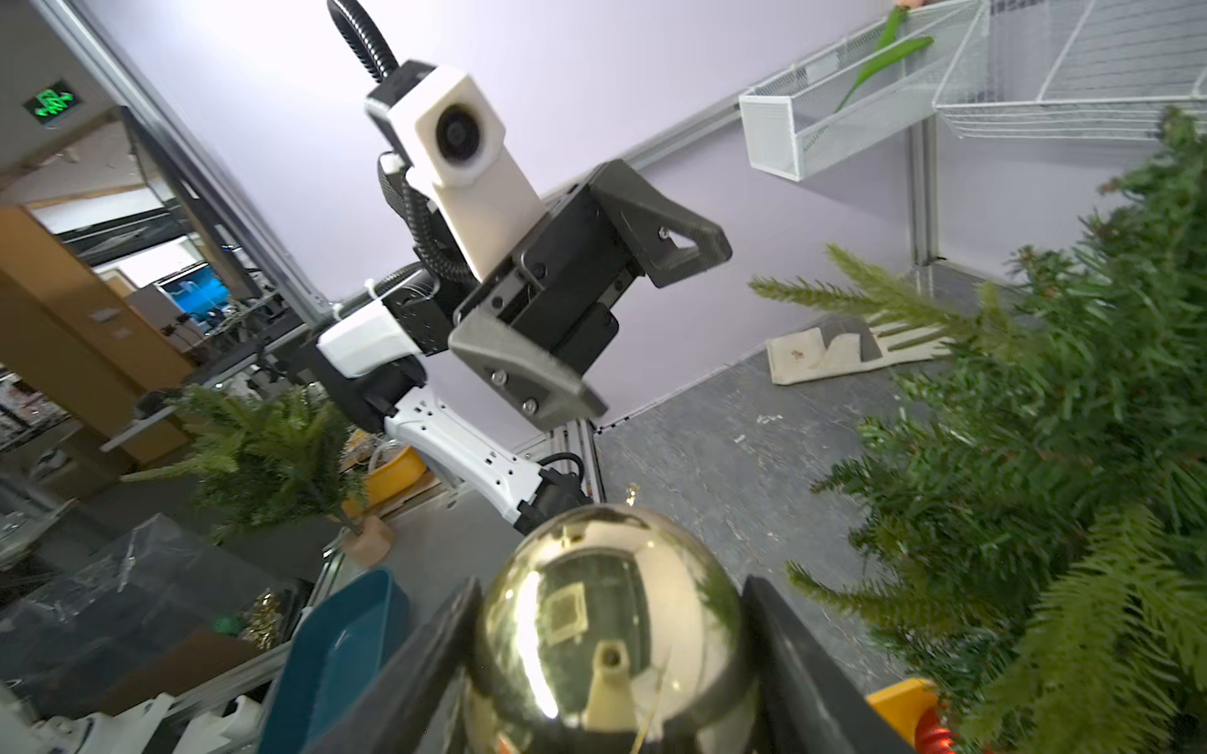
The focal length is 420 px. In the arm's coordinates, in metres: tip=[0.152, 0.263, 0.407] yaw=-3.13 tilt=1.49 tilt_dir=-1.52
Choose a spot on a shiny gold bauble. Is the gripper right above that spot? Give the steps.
Shiny gold bauble: at (610, 663)
Where the gripper would land: (609, 607)
Error right in the image ≈ 0.007 m
Error up in the image ≈ -0.019 m
Image right, in the arm's axes = (cos(yaw), sin(yaw)) = (cos(-3.13), sin(-3.13)) = (-1.000, -0.012)
Image up, in the arm's axes = (-sin(yaw), cos(yaw)) = (0.012, -1.000)
Move = error right · image right + error up · image up = 0.007 · (-1.000, -0.012) + (-0.019) · (0.012, -1.000) = (-0.007, 0.019) m
New position = tip + move = (0.152, 0.263) + (-0.007, 0.019) = (0.145, 0.282) m
Distance to move = √((-0.007)² + 0.019²) = 0.02025 m
Lined up (within 0.02 m)? 0.02025 ≥ 0.02, so no
